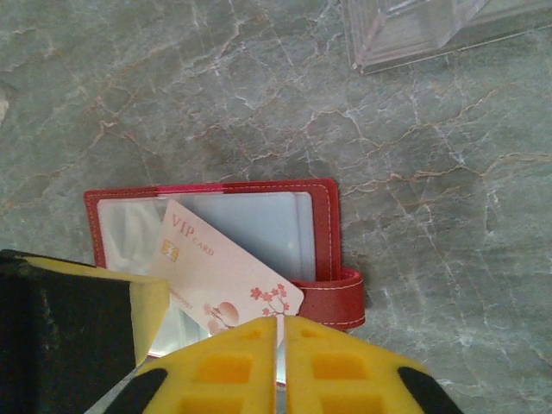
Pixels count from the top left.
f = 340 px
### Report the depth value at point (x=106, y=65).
About 20.0 centimeters.

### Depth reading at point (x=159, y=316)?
About 15.5 centimeters.

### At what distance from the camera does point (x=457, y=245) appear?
About 13.6 centimeters.

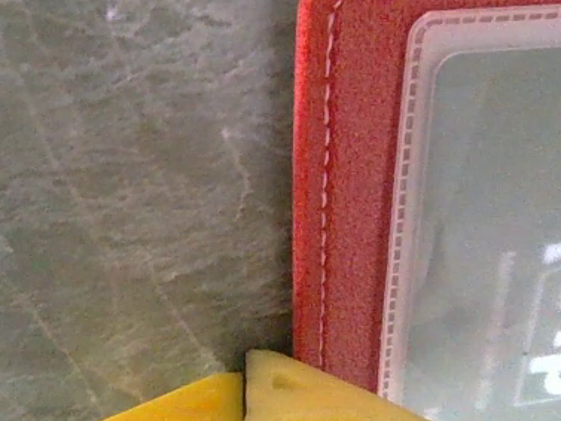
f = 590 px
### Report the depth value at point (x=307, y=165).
About 7.6 centimeters.

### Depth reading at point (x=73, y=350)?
About 8.5 centimeters.

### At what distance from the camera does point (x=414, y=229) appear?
About 8.3 centimeters.

